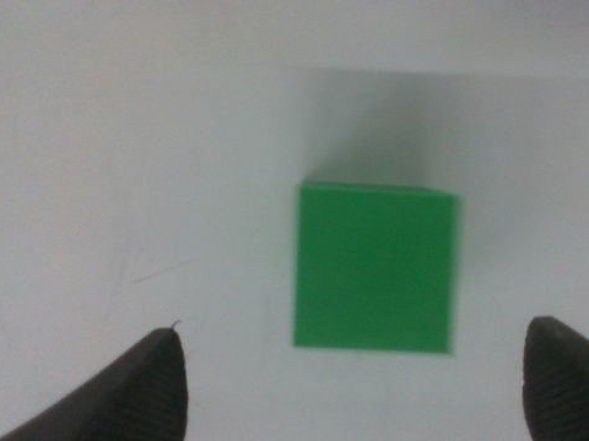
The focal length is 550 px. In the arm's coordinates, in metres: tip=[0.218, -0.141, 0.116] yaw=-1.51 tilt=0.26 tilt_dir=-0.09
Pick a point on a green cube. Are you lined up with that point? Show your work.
Green cube: pixel (374, 266)
Where the gripper would land: (349, 301)
Offset right in the picture ≈ 0.009 m
Offset up in the picture ≈ 0.009 m
Picture right, in the arm's axes = (cos(yaw), sin(yaw)) = (cos(-1.51), sin(-1.51)) = (0.061, -0.998)
Picture up, in the arm's axes = (-sin(yaw), cos(yaw)) = (0.998, 0.061)
Move = offset right × picture right + offset up × picture up = 0.009 × (0.061, -0.998) + 0.009 × (0.998, 0.061) = (0.010, -0.008) m
New position = tip + move = (0.218, -0.141) + (0.010, -0.008) = (0.228, -0.149) m
Length of the move = √(0.010² + (-0.008)²) = 0.013 m
Lined up (within 0.02 m)? 0.013 < 0.02, so yes
